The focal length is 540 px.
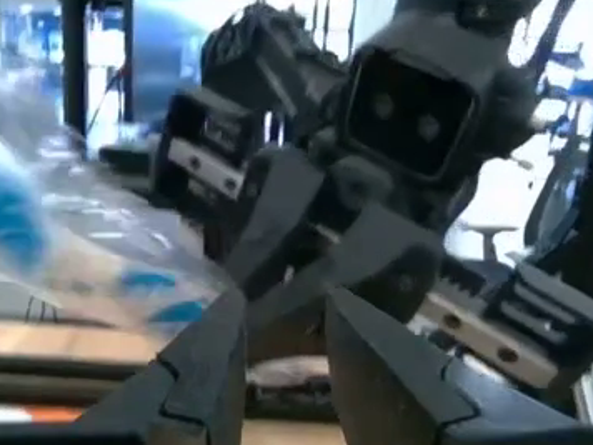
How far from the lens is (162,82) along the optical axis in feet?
3.272

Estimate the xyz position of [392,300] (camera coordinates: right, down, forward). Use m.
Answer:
(0.031, 0.026, 0.185)

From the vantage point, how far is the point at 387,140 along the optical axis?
0.211 metres

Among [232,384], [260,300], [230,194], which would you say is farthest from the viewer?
[230,194]

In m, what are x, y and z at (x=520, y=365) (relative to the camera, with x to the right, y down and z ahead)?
(0.073, 0.047, 0.187)

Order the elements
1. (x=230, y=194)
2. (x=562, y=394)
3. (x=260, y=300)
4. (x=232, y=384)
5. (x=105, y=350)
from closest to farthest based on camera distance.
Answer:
1. (x=232, y=384)
2. (x=260, y=300)
3. (x=562, y=394)
4. (x=230, y=194)
5. (x=105, y=350)

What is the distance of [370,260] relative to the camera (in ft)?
0.585

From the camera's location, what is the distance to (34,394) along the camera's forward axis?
1.902 feet

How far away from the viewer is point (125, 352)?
0.690 metres

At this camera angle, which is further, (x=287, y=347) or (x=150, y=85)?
(x=150, y=85)

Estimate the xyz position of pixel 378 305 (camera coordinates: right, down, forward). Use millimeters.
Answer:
(27, 28, 184)

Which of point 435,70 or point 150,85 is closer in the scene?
point 435,70

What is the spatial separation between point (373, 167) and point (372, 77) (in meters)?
0.035

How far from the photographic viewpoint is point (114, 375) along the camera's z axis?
0.627 m

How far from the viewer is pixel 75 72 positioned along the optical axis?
105.9 centimetres

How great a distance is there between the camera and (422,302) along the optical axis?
186mm

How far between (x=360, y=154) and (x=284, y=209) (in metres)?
0.046

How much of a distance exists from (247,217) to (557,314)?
0.109 meters

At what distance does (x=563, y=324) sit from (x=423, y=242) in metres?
0.051

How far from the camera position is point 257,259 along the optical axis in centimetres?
17.8

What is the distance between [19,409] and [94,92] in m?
0.722

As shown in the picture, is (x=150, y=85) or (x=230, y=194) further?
(x=150, y=85)
